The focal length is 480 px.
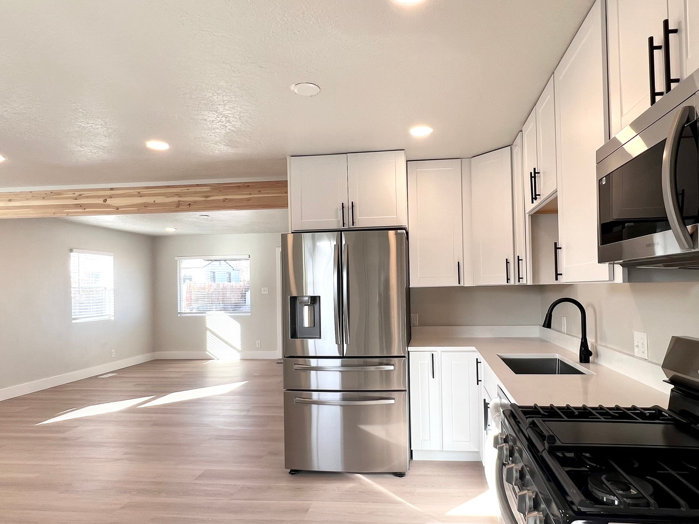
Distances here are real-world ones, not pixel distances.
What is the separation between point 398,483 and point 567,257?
2024 millimetres

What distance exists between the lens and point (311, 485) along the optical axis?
10.6ft

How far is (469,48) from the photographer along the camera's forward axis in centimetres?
207

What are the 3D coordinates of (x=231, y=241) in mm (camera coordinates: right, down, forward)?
(-2127, -359, 9142)

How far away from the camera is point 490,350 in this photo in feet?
10.4

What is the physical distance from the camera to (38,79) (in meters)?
2.47

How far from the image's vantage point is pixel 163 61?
2.26m

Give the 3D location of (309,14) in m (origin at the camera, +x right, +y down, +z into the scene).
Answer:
(-0.14, -0.91, 1.86)

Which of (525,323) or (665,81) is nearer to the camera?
(665,81)

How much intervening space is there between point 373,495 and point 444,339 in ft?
4.35

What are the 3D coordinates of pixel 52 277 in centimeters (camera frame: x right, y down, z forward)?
(-408, 24, 707)

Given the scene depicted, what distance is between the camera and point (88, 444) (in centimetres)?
434

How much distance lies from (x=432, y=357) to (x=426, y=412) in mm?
409

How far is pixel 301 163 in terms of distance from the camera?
3.75m

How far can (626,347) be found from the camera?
7.29 feet

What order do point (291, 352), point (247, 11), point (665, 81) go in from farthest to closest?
point (291, 352) → point (247, 11) → point (665, 81)

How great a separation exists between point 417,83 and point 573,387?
5.34 ft

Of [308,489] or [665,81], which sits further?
[308,489]

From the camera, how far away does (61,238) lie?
721cm

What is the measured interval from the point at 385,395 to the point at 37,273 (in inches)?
222

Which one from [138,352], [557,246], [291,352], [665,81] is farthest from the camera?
[138,352]

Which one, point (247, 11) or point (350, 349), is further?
point (350, 349)

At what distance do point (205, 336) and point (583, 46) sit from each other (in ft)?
28.1
